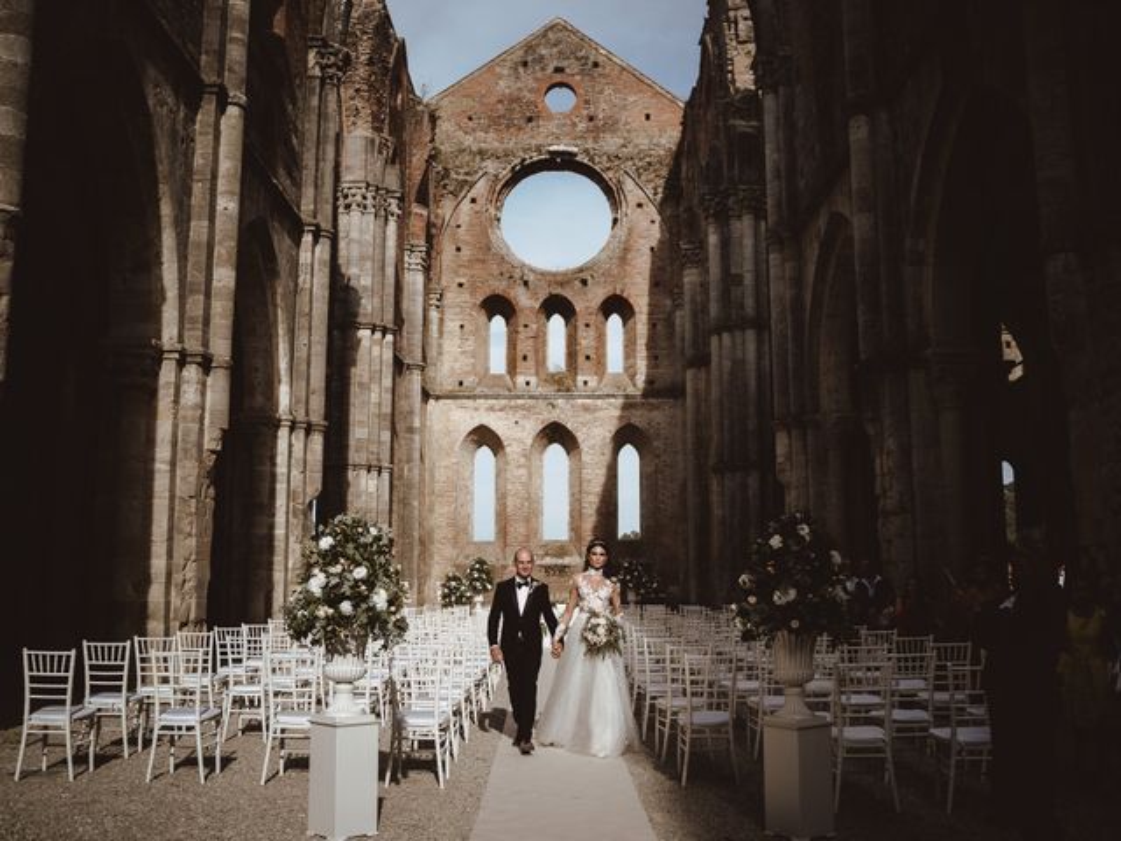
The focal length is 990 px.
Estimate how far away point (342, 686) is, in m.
5.914
